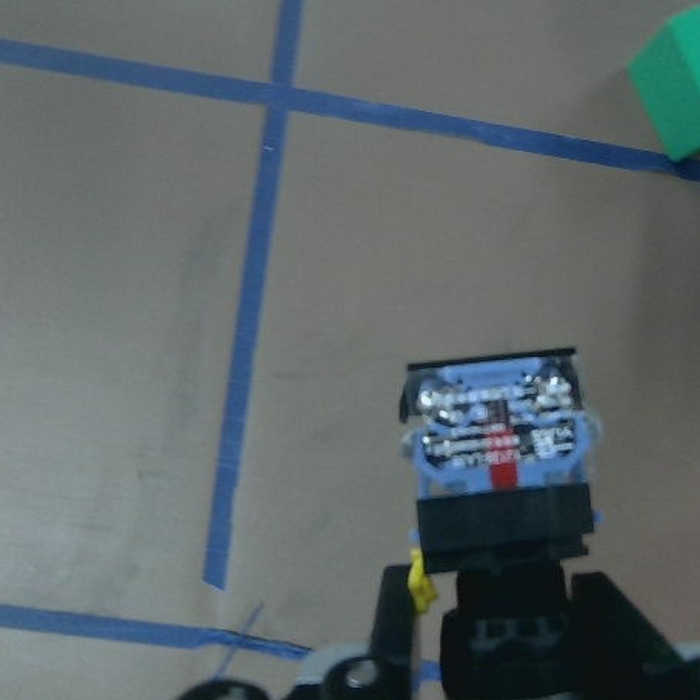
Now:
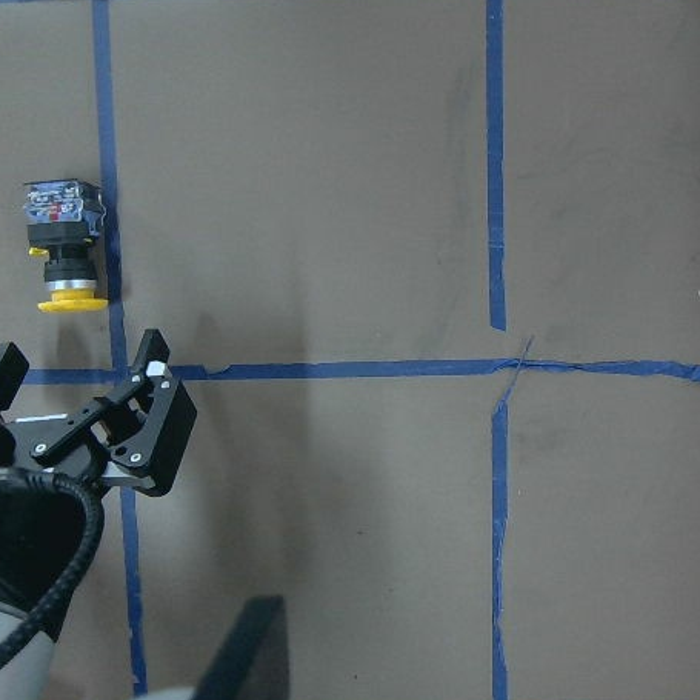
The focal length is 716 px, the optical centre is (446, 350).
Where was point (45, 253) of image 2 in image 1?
out of view
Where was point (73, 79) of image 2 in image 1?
out of view
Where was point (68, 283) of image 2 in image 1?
out of view
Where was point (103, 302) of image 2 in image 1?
out of view
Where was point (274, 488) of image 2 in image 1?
out of view
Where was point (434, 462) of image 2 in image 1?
out of view
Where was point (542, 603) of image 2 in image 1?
out of view
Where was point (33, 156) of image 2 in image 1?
out of view
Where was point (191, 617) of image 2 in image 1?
out of view
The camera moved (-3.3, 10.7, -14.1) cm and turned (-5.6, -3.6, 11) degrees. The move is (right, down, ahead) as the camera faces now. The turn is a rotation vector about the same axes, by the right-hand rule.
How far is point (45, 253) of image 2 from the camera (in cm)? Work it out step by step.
Same point in image 1: out of view, so can't triangulate
Depth by eye ≈ 44.7 cm
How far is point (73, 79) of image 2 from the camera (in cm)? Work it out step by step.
Same point in image 1: out of view, so can't triangulate
Depth by eye ≈ 44.9 cm
